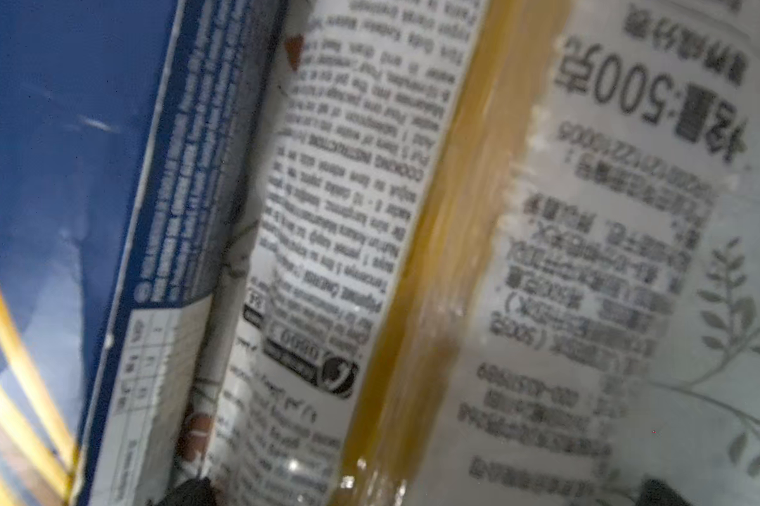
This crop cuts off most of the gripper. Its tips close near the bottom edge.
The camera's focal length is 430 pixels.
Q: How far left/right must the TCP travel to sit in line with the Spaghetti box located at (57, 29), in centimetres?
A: left: 6
